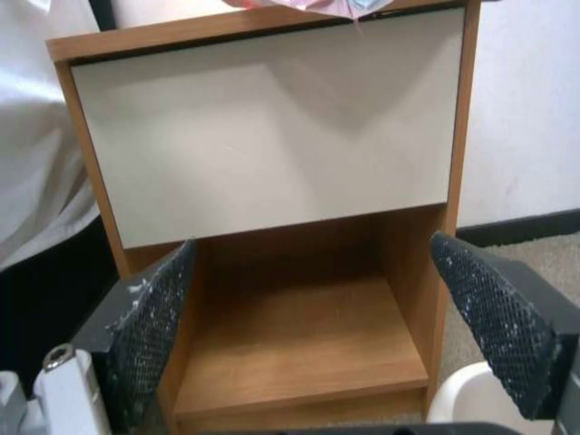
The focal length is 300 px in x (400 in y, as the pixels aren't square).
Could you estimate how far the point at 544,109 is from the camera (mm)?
It's 638mm away.
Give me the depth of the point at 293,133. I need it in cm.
30.0cm or so.
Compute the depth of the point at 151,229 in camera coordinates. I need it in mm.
The camera is 332mm from the point at 151,229.
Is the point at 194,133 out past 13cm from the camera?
yes
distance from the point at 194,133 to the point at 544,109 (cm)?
Best guess: 74.2cm.
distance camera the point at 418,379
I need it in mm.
Looks like 426mm.
